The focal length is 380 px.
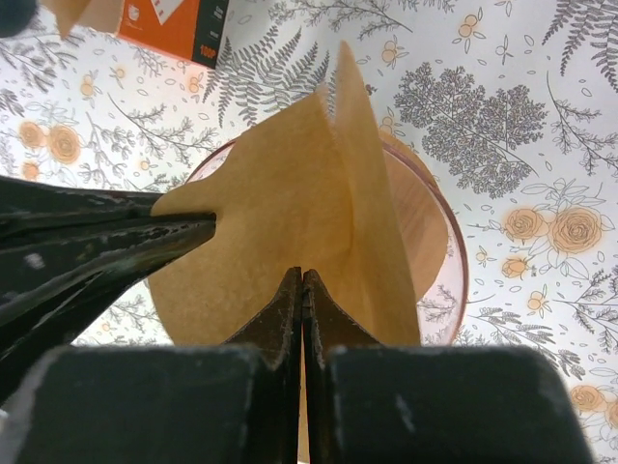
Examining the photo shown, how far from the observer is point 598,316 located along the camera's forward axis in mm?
327

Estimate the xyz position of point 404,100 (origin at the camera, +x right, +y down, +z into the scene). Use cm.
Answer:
(8.1, -11.2, 31.8)

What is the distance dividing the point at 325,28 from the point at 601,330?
0.354 metres

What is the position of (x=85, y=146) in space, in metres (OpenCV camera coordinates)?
(-0.231, -0.090, 0.391)

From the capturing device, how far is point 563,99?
0.293m

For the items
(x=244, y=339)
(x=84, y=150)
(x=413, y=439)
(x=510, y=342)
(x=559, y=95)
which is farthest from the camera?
(x=84, y=150)

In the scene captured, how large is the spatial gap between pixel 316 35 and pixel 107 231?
29.5 cm

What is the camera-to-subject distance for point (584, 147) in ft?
0.979

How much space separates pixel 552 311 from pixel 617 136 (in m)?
0.152

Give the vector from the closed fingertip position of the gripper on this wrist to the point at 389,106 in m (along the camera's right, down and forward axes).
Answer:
(0.072, -0.125, 0.172)

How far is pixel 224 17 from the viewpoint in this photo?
329 mm

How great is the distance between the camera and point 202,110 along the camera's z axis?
356mm

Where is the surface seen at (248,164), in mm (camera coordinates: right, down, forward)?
(-17, -20, 111)

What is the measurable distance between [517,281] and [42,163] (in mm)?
495

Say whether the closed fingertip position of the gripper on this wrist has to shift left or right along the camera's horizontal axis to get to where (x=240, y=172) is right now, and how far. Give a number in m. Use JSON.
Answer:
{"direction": "left", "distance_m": 0.017}

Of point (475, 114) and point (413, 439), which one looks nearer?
point (413, 439)

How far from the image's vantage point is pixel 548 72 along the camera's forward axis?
0.955ft

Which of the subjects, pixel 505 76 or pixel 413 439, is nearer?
pixel 413 439

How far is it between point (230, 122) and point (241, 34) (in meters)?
0.076

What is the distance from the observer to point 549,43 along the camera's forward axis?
0.287 meters

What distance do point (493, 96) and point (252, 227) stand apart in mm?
270

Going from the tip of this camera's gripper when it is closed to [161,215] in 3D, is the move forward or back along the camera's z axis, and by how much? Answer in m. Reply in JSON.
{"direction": "back", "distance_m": 0.051}

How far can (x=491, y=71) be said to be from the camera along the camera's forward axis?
299mm

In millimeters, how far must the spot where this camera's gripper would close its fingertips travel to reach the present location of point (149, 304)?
327

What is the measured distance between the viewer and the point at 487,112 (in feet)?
1.007

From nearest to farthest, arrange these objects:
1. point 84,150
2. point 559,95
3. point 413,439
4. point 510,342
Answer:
point 413,439, point 559,95, point 510,342, point 84,150

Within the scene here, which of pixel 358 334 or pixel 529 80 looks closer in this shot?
pixel 358 334
